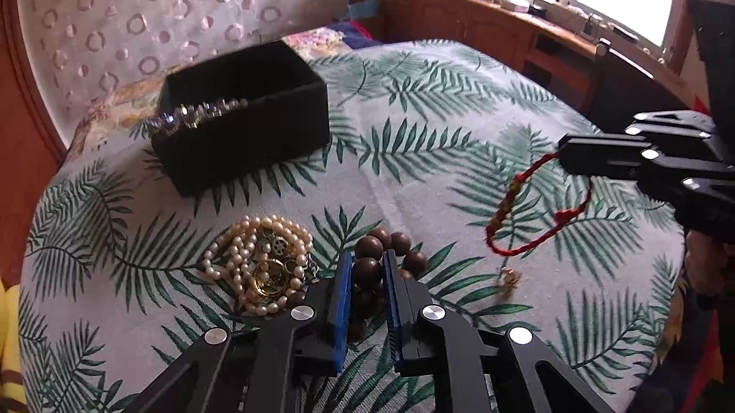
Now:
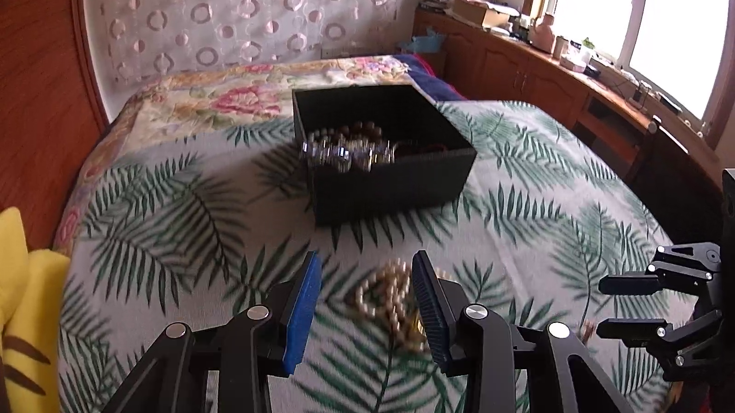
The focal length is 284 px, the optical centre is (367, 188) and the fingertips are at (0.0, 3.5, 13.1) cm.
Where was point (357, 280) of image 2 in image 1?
[209, 243]
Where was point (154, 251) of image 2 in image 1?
[70, 249]
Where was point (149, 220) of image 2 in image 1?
[68, 224]
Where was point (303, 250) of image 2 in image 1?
[169, 222]
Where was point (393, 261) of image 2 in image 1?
[242, 219]
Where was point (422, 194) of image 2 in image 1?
[275, 144]
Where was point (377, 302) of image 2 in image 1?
[224, 263]
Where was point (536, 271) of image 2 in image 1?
[429, 210]
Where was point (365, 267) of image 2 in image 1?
[219, 229]
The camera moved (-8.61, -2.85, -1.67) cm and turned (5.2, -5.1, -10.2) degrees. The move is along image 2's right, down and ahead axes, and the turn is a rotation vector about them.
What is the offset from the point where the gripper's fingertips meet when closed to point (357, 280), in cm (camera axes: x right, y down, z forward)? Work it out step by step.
In image 1: (209, 243)
Lens distortion: too large to triangulate
Estimated depth ~ 18.2 cm
Right of the camera ~ -0.6 cm
Down from the camera ~ 6.2 cm
Offset = (right, down, depth) - fingertips = (-0.6, 6.2, 18.2) - (0.0, 3.5, 13.1) = (-0.6, 2.7, 5.1) cm
Is that point where the fingertips would close? no
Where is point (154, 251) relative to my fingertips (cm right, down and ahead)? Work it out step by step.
In image 1: (70, 249)
Lens distortion: too large to triangulate
Estimated depth ~ 17.3 cm
Right of the camera ~ -16.8 cm
Down from the camera ~ 5.0 cm
Offset = (right, down, depth) - fingertips = (-16.8, 5.0, 17.3) - (0.0, 3.5, 13.1) = (-16.8, 1.5, 4.2) cm
Is that point where the fingertips would close? no
